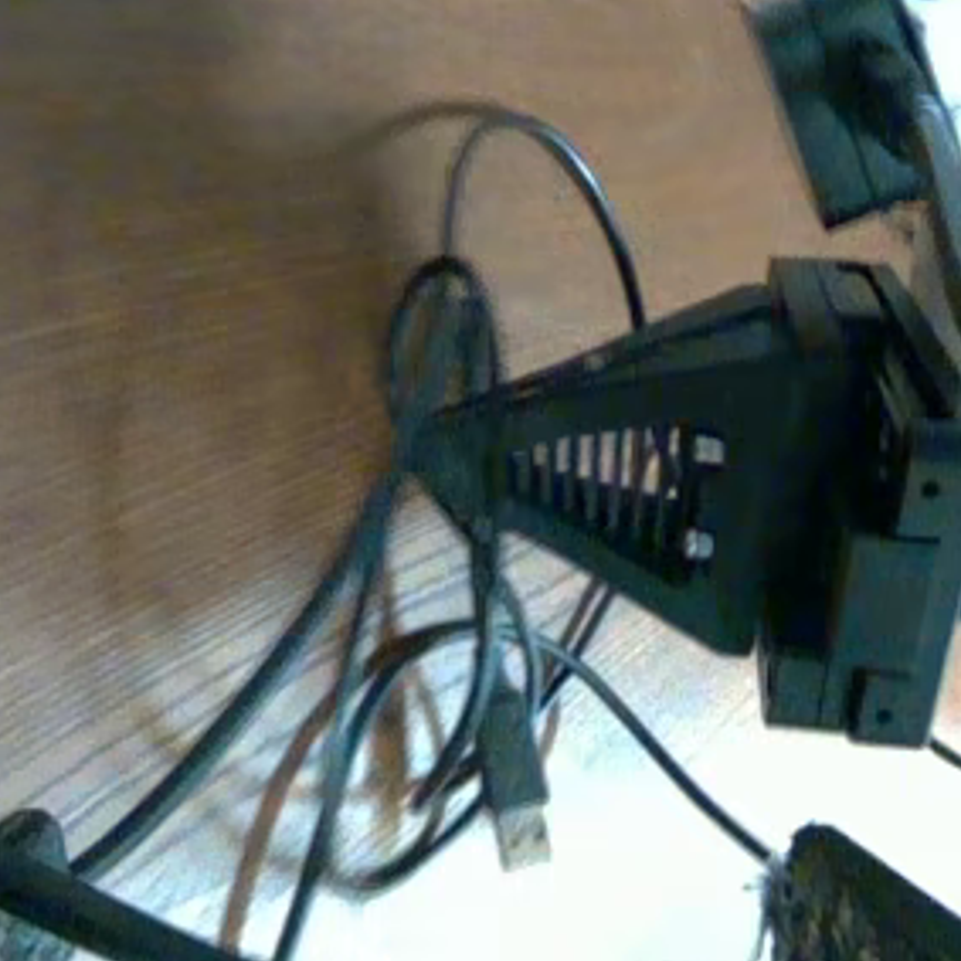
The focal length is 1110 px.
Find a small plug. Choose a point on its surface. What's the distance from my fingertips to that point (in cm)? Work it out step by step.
Where the fingertips would meet: pixel (436, 878), depth ≈ 9.5 cm
Small plug: pixel (507, 755), depth ≈ 25.5 cm
Forward = object depth − fingertip depth = 25.5 − 9.5 = 16.0 cm
Right of the fingertips ≈ 1.5 cm
Down from the fingertips ≈ 2.8 cm
Straight-line distance = √(forward² + right² + down²) = √(16.0² + 1.5² + 2.8²) = 16.3 cm
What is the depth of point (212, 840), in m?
0.210
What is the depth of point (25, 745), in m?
0.182
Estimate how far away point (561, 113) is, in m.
0.322
